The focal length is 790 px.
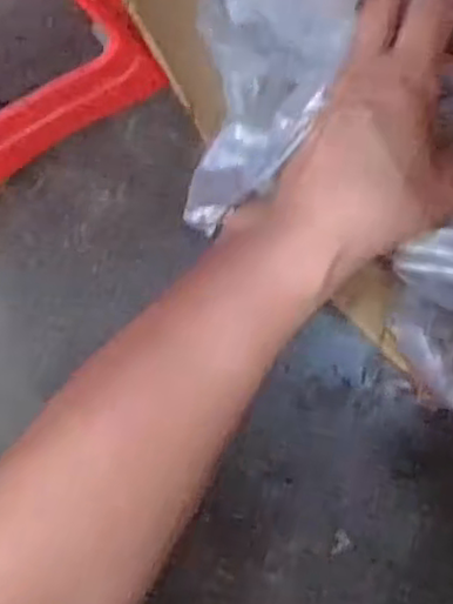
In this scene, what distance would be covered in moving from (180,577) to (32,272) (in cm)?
28.5

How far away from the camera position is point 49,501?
0.289 metres

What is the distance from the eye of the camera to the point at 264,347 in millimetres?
320

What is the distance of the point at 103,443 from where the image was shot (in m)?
0.297

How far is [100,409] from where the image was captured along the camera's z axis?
30.6 cm

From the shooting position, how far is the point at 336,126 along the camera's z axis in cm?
34.3

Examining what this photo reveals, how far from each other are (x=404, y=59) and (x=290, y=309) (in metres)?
0.123

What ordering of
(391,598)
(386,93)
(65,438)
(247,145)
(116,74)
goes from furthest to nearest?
(391,598), (116,74), (247,145), (386,93), (65,438)

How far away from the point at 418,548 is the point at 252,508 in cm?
13.5

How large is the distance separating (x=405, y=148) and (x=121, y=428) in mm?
165

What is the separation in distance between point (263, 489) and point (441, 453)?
149mm

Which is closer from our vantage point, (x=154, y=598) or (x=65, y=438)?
(x=65, y=438)

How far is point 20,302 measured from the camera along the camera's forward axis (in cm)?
69.9

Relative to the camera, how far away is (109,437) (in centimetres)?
29.8

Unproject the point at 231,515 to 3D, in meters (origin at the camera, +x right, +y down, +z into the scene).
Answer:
(0.004, 0.175, 0.698)

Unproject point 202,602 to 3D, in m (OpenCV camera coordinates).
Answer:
(-0.020, 0.244, 0.701)

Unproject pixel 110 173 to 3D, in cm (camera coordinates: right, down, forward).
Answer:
(-10.1, -11.2, 68.1)

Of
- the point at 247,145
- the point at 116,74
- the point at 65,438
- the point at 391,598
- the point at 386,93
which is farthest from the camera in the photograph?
the point at 391,598

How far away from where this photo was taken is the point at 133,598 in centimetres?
30.2

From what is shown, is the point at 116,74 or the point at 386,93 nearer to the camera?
the point at 386,93

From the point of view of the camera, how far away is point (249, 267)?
12.71 inches

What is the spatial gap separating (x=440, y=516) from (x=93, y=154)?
1.349ft

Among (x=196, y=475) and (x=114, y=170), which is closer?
(x=196, y=475)
